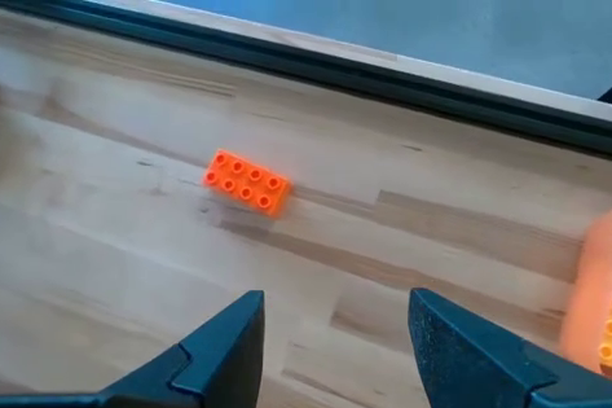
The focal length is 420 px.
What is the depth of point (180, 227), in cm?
35.3
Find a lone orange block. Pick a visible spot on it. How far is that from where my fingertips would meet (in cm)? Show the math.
Where the fingertips would meet: at (342, 304), depth ≈ 10.9 cm
Lone orange block: at (249, 181), depth ≈ 33.1 cm
Forward = object depth - fingertip depth = 33.1 - 10.9 = 22.2 cm
Right of the fingertips ≈ -5.2 cm
Down from the fingertips ≈ -5.9 cm
Distance = √(forward² + right² + down²) = √(22.2² + (-5.2)² + (-5.9)²) = 23.6 cm
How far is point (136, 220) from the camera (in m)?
0.36
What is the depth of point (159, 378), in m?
0.06
